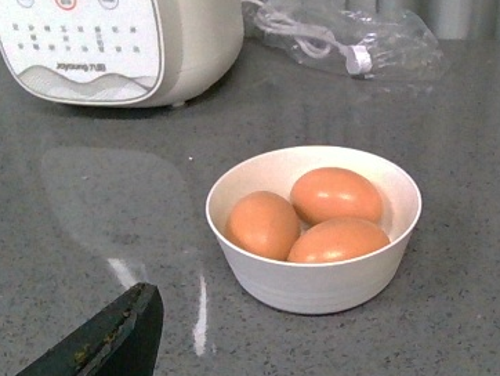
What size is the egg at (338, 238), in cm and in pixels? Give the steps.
Actual size ≈ 5.0 cm
Edges: (290, 250), (381, 229)
Apparent size = √((381 - 290)² + (250 - 229)²) = 93 px
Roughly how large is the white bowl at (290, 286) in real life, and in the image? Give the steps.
Actual size ≈ 10.9 cm
Edges: (213, 229), (412, 229)
Apparent size = 412 - 213 = 199 px
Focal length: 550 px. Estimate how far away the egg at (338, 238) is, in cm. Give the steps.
Depth = focal length × actual size / apparent size = 550 × 5.0 / 93 = 29.6 cm
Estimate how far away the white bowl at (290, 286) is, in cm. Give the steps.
Depth = focal length × actual size / apparent size = 550 × 10.9 / 199 = 30.1 cm
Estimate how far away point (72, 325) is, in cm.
28.9
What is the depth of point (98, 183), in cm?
41.4
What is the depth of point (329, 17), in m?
0.622
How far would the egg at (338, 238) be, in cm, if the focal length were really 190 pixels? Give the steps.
Depth = focal length × actual size / apparent size = 190 × 5.0 / 93 = 10.2 cm
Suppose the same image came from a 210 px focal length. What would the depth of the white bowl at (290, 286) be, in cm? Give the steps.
Depth = focal length × actual size / apparent size = 210 × 10.9 / 199 = 11.5 cm
